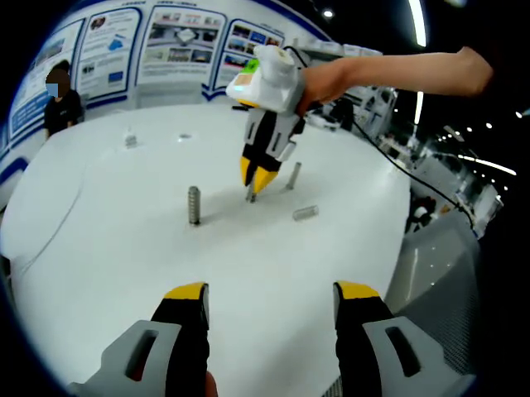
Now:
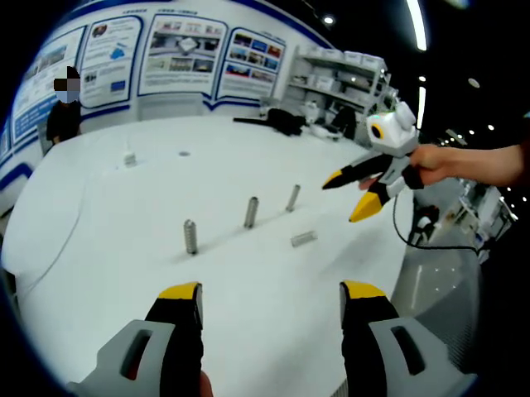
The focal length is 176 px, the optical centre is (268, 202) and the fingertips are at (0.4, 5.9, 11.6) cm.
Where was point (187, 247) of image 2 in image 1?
[190, 217]
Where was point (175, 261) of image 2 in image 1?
[176, 233]
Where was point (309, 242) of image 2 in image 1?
[311, 217]
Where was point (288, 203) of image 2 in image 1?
[289, 180]
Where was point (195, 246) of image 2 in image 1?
[198, 215]
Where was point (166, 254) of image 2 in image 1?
[167, 226]
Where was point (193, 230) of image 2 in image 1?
[197, 197]
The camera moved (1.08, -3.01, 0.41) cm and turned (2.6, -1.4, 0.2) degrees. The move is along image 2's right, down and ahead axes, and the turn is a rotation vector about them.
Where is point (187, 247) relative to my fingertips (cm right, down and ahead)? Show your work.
Same point in image 1: (190, 217)
Lens distortion: too large to triangulate
Estimated depth ≈ 21.0 cm
Right of the camera ≈ -10.6 cm
Down from the camera ≈ 6.0 cm
Offset = (right, down, depth) − fingertips = (-10.6, 6.0, 21.0) − (0.4, 5.9, 11.6) = (-11.0, 0.1, 9.4) cm
Would closing now pinch that exact spot? no
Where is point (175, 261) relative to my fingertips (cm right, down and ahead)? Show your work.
Same point in image 1: (176, 233)
Lens distortion: too large to triangulate
Estimated depth ≈ 20.2 cm
Right of the camera ≈ -12.4 cm
Down from the camera ≈ 7.9 cm
Offset = (right, down, depth) − fingertips = (-12.4, 7.9, 20.2) − (0.4, 5.9, 11.6) = (-12.8, 2.0, 8.6) cm
Would closing now pinch that exact spot? no
